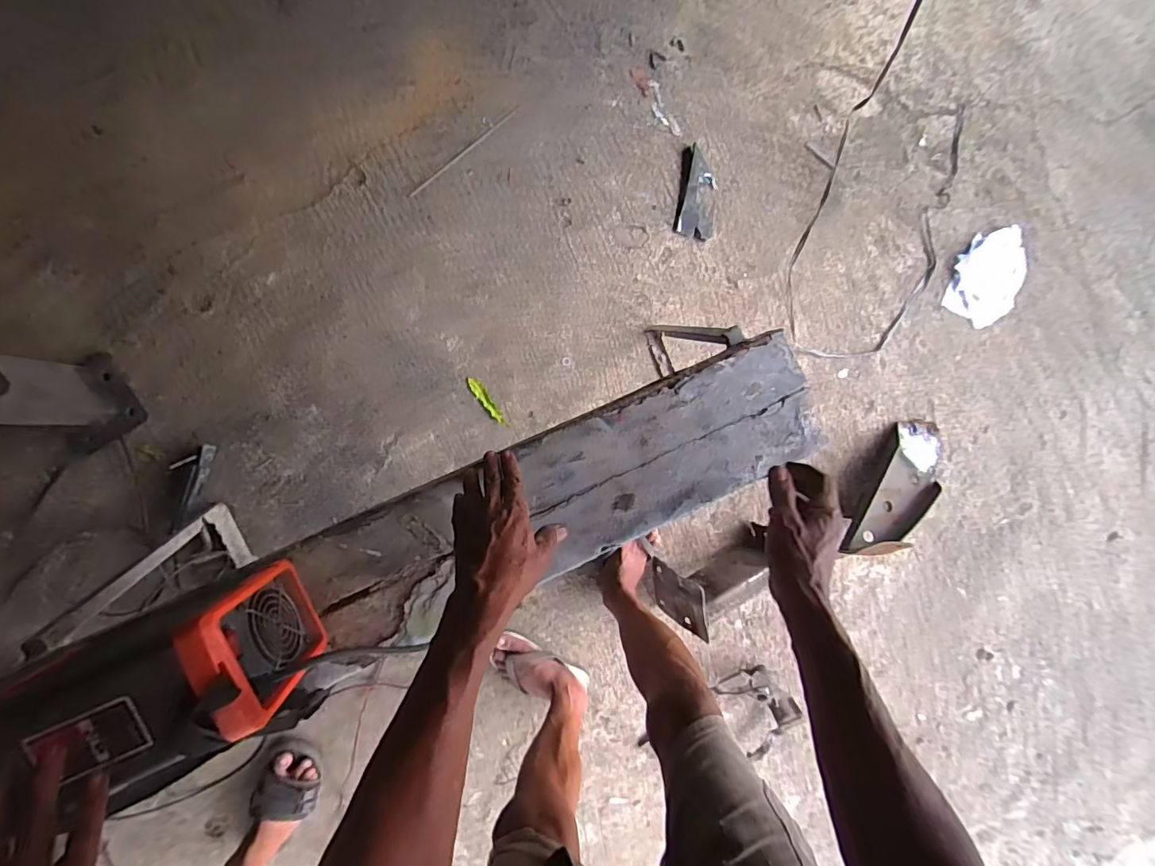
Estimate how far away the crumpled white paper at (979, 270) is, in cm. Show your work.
Endpoints: (1017, 224), (974, 328)
Real size ≈ 25.4 cm
Apparent size = √((1017 − 974)² + (328 − 224)²) = 113 px
Focal length ≈ 500 px
Depth = focal length × real size ÷ apparent size = 500 × 25.4 ÷ 113 = 112.4 cm
